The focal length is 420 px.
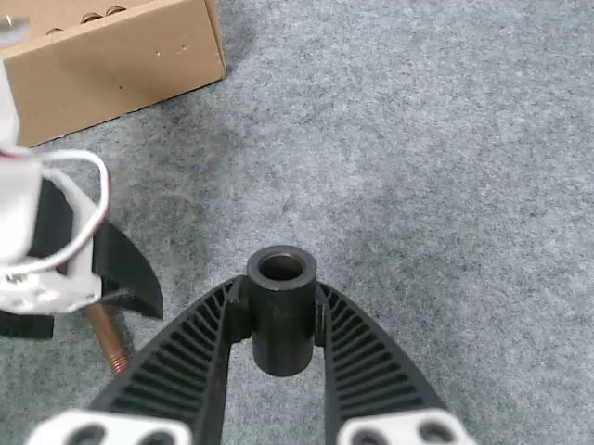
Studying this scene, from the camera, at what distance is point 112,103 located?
280mm

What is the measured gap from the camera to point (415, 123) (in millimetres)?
281

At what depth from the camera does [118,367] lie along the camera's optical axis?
21.3 centimetres

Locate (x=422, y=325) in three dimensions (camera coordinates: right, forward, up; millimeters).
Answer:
(63, 225, -55)

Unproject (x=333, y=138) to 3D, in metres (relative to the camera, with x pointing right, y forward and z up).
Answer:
(0.018, 0.278, 0.056)

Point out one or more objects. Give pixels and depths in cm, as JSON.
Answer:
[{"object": "black sleeve", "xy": [281, 313], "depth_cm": 11.5}]

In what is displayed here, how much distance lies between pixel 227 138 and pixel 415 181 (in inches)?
4.96

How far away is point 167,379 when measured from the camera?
8.7 centimetres

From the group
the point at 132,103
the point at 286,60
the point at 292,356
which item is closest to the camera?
the point at 292,356

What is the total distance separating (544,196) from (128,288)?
23.8 centimetres

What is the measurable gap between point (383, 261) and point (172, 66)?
0.183 metres

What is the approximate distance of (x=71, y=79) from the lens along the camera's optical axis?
25.5 cm

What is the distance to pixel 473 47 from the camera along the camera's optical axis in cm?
31.0

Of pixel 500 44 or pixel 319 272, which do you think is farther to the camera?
pixel 500 44

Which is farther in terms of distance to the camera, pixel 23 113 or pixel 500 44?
pixel 500 44

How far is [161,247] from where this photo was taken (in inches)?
9.74

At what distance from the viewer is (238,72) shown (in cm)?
30.4
